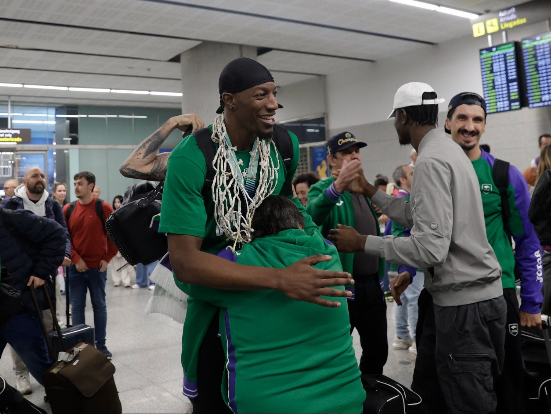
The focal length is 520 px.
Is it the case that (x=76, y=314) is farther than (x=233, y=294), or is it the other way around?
(x=76, y=314)

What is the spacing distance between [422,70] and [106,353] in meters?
8.96

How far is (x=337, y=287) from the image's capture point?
172 cm

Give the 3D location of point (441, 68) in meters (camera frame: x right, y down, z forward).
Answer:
(3.51, -2.93, 10.90)

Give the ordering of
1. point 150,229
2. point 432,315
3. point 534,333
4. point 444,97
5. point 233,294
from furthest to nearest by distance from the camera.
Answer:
point 444,97 > point 534,333 > point 432,315 > point 150,229 > point 233,294

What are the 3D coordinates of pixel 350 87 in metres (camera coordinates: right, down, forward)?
(1.89, -3.01, 13.04)

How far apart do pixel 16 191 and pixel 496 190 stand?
4.97 m

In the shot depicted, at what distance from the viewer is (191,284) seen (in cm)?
155

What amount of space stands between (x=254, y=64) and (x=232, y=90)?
0.11 metres

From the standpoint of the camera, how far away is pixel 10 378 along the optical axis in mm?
4779

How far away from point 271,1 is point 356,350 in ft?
18.5

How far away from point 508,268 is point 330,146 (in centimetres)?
164

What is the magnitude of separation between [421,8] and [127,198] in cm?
799

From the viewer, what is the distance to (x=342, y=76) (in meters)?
13.2

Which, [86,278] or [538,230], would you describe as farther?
[86,278]

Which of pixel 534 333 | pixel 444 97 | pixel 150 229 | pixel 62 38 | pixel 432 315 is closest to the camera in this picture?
pixel 150 229

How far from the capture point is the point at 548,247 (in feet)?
12.1

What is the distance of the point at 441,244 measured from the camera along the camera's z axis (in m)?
2.06

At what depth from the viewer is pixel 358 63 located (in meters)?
12.5

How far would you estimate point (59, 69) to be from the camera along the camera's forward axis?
11.8 m

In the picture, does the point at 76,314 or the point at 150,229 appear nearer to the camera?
the point at 150,229

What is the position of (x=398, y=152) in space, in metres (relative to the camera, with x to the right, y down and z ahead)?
(2.82, -1.25, 11.83)

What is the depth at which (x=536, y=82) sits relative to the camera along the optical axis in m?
8.04
